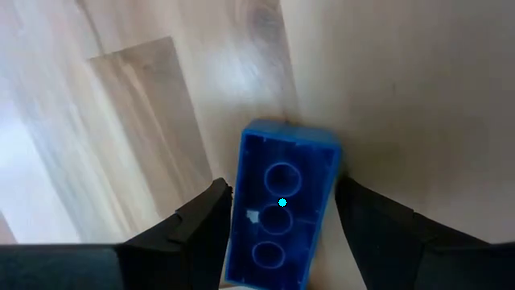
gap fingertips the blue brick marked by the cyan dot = 1.6 centimetres.
